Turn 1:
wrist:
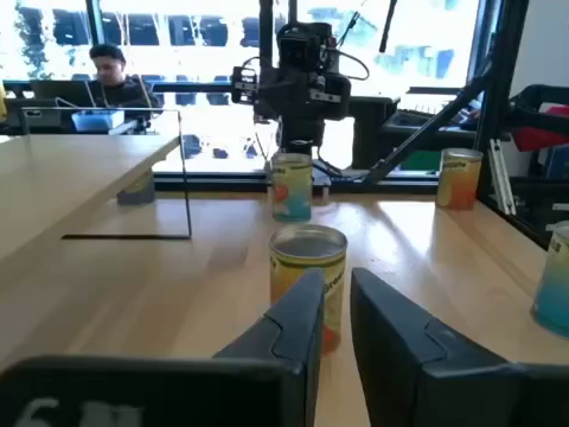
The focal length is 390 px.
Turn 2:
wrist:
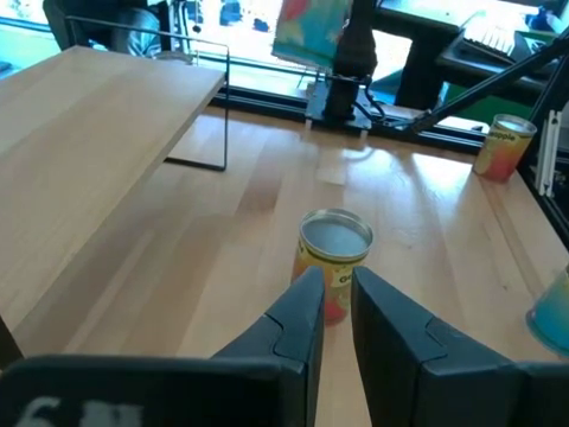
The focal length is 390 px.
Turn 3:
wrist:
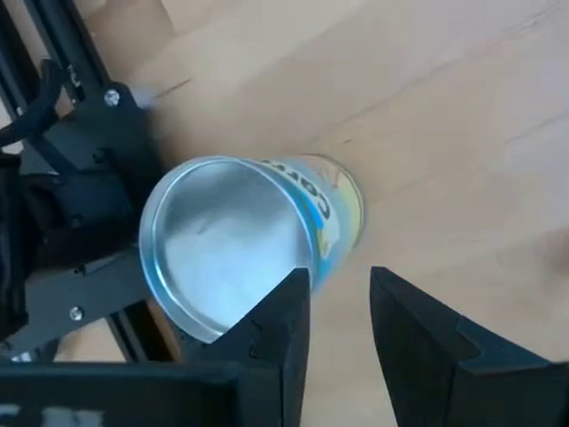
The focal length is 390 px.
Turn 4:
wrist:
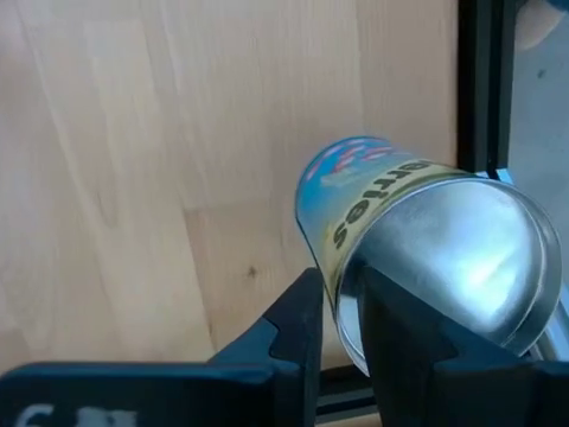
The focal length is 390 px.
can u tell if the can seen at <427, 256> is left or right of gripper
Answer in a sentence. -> It's right for the can seen at <427, 256>.
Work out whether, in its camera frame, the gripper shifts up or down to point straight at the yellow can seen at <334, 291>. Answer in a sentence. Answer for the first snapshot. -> Go down to aim at the yellow can seen at <334, 291>.
